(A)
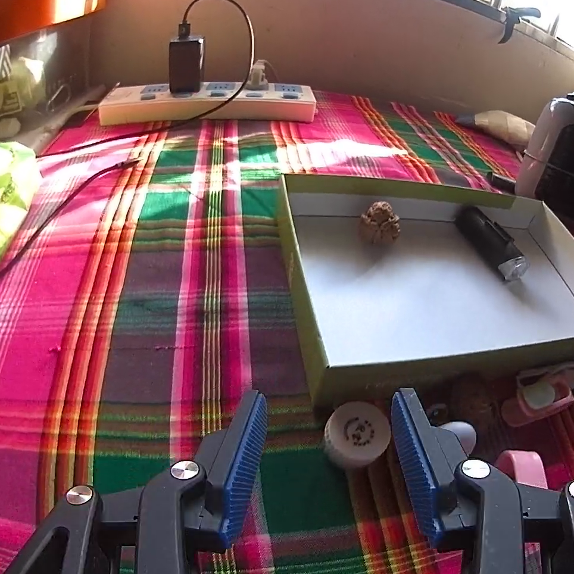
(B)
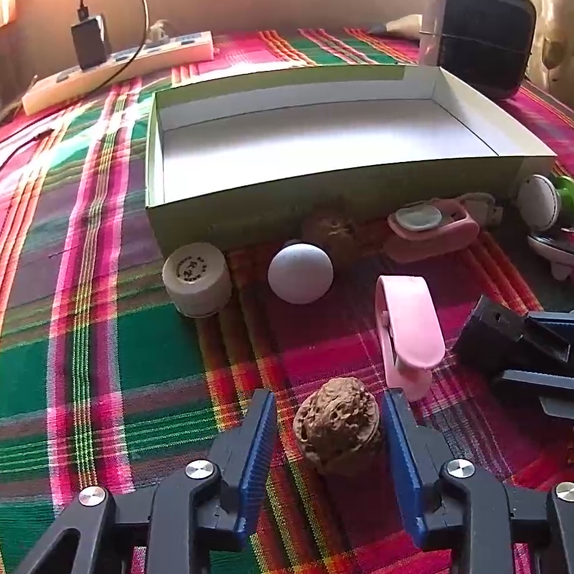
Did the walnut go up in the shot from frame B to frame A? yes
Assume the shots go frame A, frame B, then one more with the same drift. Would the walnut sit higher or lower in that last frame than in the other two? lower
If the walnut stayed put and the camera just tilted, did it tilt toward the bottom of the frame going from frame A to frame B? no
